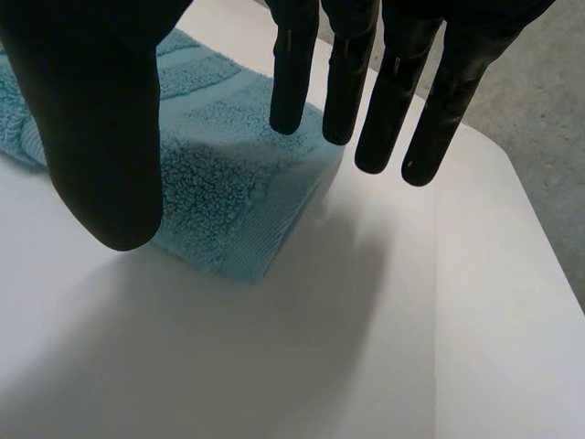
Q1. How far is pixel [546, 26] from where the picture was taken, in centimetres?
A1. It's about 50.1 centimetres away.

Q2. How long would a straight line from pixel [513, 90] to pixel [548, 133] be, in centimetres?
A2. My estimate is 9.1 centimetres.

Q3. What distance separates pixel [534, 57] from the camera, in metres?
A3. 0.522 metres.

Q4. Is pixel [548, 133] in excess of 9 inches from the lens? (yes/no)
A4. Yes

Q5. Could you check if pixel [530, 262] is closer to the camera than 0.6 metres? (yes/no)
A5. Yes

